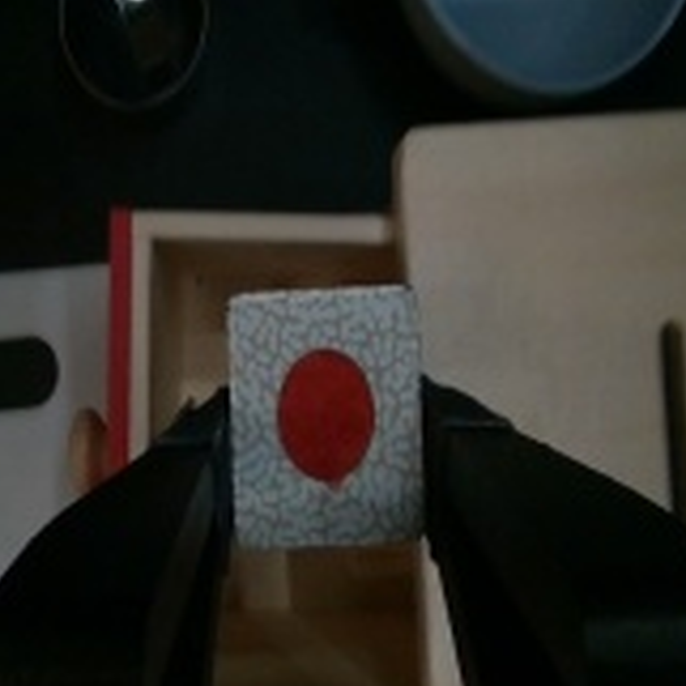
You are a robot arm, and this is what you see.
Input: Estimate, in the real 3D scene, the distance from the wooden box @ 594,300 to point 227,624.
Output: Somewhere around 162 millimeters.
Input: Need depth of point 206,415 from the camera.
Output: Approximately 124 millimeters.
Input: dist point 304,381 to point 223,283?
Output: About 163 millimeters apart.
